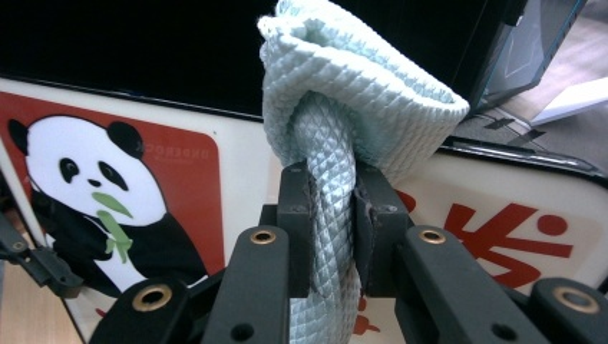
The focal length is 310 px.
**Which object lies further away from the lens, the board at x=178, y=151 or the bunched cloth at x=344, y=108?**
the board

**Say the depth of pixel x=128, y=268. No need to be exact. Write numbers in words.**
eight inches

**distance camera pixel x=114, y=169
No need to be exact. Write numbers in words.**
six inches

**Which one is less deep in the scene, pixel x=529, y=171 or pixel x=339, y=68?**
pixel x=339, y=68

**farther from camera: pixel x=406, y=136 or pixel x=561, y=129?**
pixel x=561, y=129

